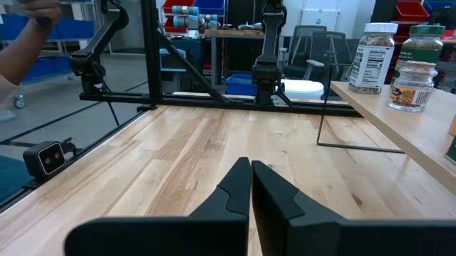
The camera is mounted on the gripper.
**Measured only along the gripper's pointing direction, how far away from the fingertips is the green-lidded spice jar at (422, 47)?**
About 30.6 centimetres.

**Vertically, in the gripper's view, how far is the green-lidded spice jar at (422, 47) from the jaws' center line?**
About 5.1 centimetres up.

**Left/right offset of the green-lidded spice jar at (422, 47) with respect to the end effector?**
Probably 30.7 centimetres right.

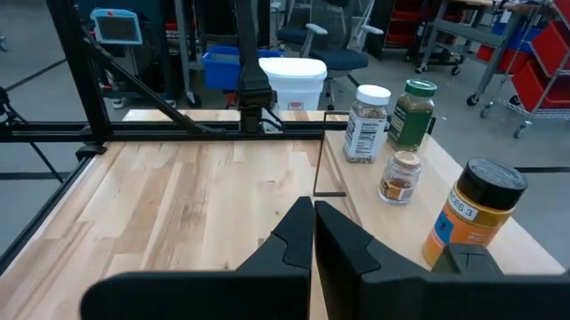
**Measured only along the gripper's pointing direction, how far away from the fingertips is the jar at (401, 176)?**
About 21.8 centimetres.

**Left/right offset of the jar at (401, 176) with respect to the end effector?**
Probably 12.5 centimetres right.

